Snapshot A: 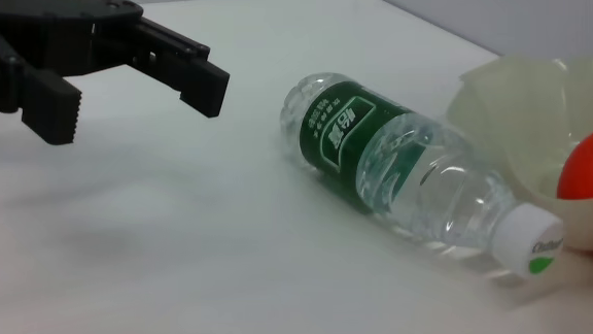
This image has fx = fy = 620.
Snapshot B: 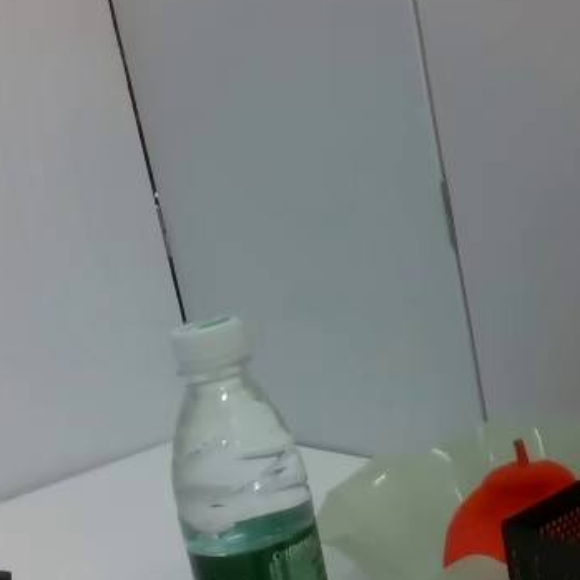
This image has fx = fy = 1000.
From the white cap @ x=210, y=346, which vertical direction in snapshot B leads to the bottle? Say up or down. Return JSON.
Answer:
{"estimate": "down"}
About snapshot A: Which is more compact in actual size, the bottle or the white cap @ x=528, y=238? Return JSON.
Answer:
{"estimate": "white cap"}
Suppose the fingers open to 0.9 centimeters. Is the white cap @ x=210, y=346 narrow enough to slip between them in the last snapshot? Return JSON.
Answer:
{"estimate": false}
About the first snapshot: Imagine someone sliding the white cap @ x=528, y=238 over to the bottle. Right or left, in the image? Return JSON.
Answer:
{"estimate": "left"}
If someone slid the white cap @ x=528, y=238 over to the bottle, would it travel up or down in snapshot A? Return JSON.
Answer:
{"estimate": "up"}
